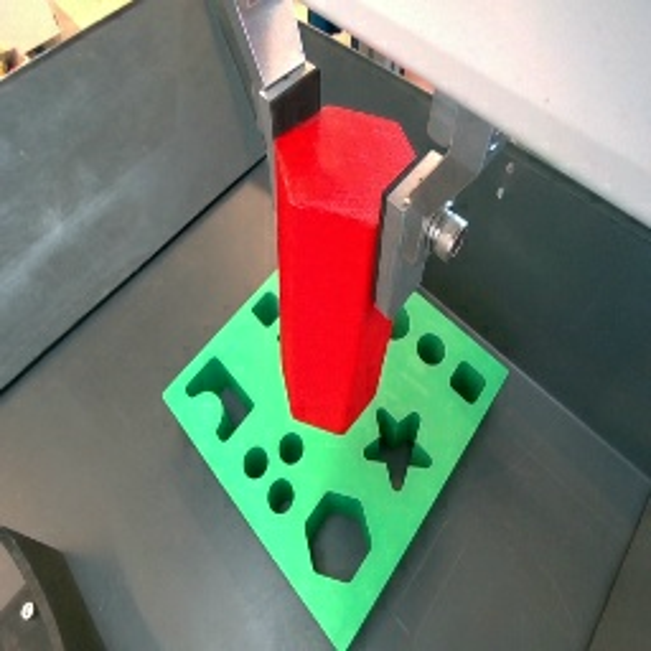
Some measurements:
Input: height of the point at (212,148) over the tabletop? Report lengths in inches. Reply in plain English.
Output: Relative to the tabletop, the height of the point at (212,148) is 1.6 in.
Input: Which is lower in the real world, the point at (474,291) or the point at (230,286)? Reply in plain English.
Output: The one that's lower is the point at (230,286).
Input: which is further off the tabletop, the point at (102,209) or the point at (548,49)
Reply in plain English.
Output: Of the point at (102,209) and the point at (548,49), the point at (548,49) is higher.
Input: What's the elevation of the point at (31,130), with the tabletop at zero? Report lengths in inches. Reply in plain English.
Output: The point at (31,130) is 5.3 in above the tabletop.
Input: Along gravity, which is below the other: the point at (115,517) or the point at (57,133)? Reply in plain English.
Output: The one that's lower is the point at (115,517).
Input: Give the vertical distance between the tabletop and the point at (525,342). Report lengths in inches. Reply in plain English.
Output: Measured up from the tabletop, the point at (525,342) is at 1.2 in.
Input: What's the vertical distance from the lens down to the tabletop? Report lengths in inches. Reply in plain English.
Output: The camera is 14.7 in above the tabletop.
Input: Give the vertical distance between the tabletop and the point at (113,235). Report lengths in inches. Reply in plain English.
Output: Relative to the tabletop, the height of the point at (113,235) is 1.4 in.
